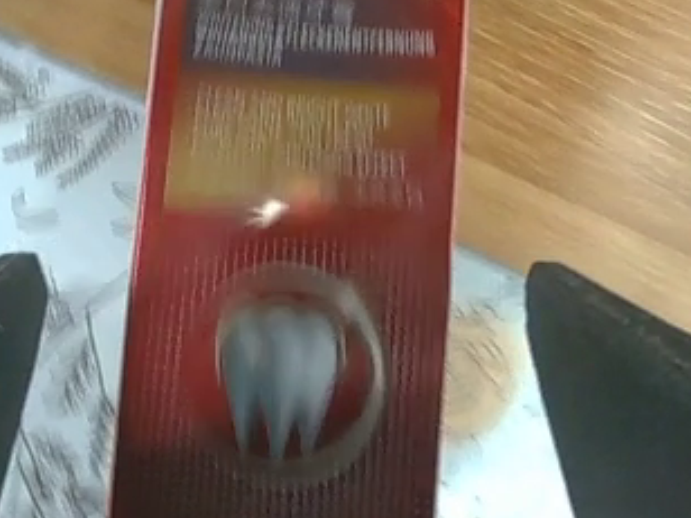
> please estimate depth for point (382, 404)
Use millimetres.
151
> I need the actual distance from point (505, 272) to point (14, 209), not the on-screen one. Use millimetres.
115
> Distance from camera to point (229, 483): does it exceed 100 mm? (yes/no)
Yes
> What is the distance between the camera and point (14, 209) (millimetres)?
199
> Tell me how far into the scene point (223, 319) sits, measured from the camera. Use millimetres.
150
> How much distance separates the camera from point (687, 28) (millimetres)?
201
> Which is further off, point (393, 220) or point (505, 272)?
point (505, 272)
